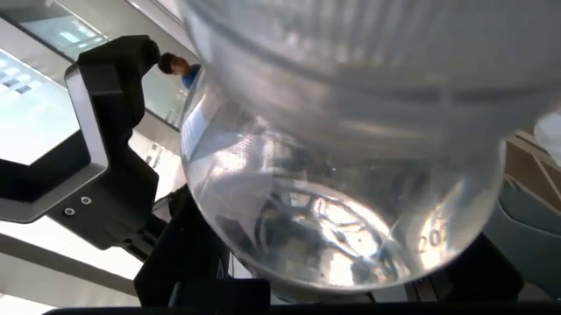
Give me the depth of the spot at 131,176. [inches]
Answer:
11.1 inches.
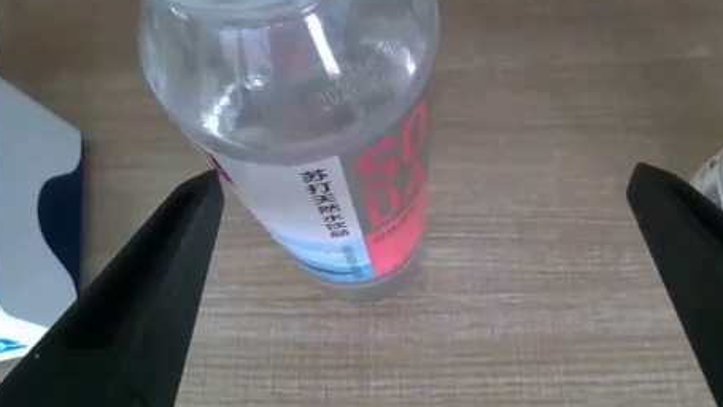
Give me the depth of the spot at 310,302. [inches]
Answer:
9.3 inches.
